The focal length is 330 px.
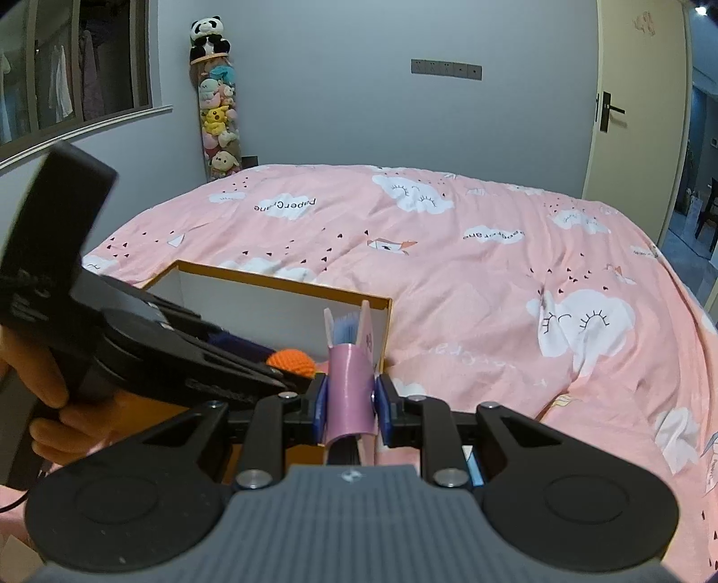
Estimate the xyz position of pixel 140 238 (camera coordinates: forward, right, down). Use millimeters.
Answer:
(747, -572, -155)

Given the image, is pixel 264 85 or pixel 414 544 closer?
pixel 414 544

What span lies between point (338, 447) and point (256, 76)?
245.2 cm

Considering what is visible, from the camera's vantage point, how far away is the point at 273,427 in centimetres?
7.7

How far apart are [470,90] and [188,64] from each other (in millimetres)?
1896

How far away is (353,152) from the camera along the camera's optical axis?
2.076m

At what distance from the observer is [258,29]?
165.0 centimetres

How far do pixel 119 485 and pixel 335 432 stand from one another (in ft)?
0.238

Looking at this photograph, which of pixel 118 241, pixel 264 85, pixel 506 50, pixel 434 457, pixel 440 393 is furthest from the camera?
pixel 264 85

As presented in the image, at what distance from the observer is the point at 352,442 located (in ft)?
0.344

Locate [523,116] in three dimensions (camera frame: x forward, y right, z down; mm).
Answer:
(1662, 1056, -1124)

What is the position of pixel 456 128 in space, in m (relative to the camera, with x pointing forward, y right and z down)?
(1.834, 0.640, -1.059)

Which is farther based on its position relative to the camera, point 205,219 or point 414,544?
point 205,219

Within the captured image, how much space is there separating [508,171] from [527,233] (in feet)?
4.618

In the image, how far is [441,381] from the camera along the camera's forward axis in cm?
32.6

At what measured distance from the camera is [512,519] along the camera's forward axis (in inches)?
1.64

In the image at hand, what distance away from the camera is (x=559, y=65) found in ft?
4.517

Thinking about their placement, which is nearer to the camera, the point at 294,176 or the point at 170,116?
the point at 294,176

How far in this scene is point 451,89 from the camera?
5.602 ft

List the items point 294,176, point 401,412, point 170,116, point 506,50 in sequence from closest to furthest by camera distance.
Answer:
1. point 401,412
2. point 294,176
3. point 506,50
4. point 170,116

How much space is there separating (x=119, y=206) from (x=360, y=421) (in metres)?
1.971

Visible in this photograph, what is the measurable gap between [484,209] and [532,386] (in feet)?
2.466

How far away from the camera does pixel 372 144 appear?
6.625ft
